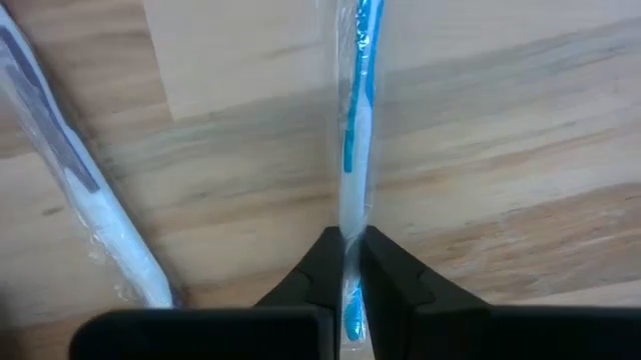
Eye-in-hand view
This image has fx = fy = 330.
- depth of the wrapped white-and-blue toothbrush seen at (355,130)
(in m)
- 0.109 metres
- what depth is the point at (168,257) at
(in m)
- 0.118 metres
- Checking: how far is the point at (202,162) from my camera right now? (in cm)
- 11.3 centimetres
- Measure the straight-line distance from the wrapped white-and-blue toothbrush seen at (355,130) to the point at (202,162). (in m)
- 0.054 metres
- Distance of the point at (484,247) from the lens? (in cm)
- 11.7 centimetres
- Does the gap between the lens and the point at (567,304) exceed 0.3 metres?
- No
